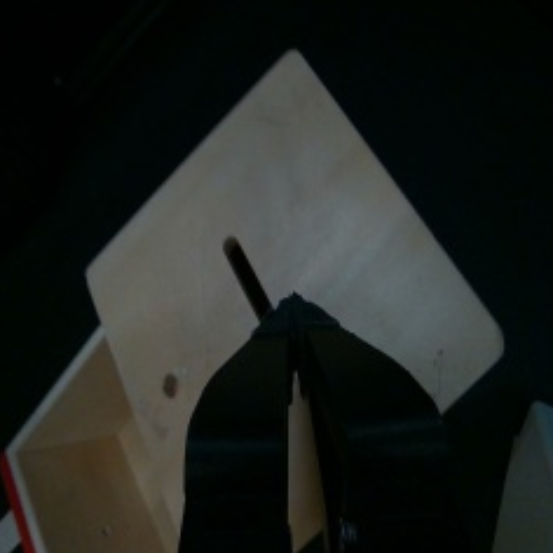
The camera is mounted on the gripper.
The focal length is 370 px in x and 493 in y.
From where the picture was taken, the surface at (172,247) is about 193 mm away.
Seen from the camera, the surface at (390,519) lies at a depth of 67 mm.
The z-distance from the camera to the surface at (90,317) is 320 mm.
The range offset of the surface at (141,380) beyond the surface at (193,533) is 115 mm.
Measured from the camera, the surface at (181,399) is 174 mm away.
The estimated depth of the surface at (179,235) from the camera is 193 mm.
